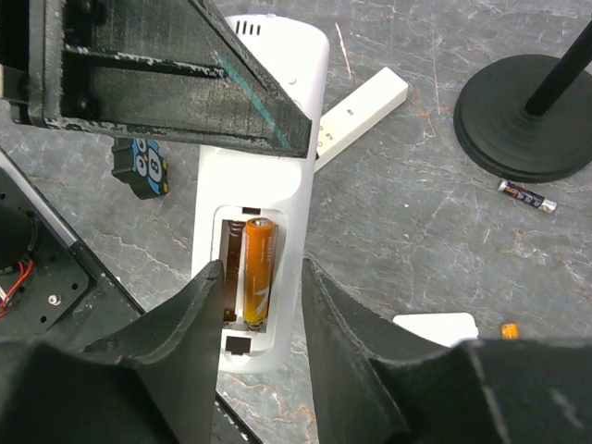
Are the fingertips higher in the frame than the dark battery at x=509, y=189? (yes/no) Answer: No.
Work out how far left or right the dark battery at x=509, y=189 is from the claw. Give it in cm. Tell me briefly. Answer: Around 19.5 cm to the right.
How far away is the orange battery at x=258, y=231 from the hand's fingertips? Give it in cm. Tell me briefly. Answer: roughly 1.5 cm
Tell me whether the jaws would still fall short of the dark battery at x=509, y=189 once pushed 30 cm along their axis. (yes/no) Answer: No.
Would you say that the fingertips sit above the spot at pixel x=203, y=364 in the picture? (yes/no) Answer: Yes.
